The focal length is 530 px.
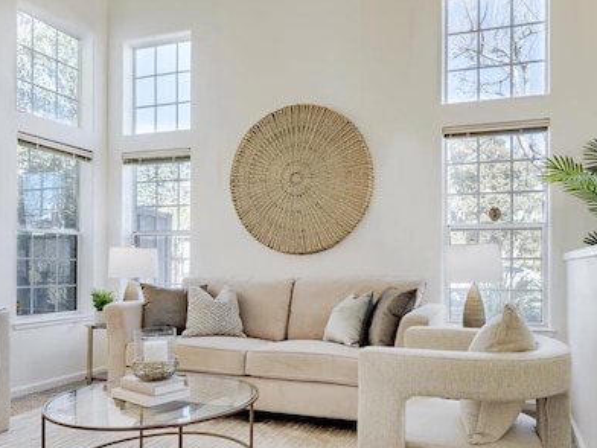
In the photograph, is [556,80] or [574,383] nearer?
[574,383]

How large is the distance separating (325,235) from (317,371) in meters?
1.37

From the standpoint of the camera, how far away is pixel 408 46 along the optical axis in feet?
13.5

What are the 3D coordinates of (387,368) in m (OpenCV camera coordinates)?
(0.29, 0.46, 1.64)

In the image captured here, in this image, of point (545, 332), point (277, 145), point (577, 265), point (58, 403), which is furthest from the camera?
point (277, 145)

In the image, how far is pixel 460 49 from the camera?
4067mm

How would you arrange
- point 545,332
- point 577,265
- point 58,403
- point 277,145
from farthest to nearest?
1. point 277,145
2. point 545,332
3. point 577,265
4. point 58,403

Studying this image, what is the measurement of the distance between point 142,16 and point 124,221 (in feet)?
6.16

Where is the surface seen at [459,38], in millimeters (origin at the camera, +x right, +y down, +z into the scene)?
(1239, -1411, 4081)

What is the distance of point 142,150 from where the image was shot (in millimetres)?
4991

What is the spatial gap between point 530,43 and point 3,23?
389 cm

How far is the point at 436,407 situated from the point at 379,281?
1.78m

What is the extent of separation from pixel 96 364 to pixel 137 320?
4.26 feet

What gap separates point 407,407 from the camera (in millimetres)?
2037

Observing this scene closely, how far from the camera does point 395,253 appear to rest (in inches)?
159

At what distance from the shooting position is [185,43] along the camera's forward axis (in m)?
5.05

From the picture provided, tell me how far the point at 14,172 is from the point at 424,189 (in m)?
3.12

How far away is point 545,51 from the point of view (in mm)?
3801

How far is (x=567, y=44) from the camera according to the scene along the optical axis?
3656 mm

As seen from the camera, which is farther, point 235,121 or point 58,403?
point 235,121

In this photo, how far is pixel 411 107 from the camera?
408 centimetres

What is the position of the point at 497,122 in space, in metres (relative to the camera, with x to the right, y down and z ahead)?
(1.46, -0.73, 3.82)

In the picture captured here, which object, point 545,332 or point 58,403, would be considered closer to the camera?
point 58,403
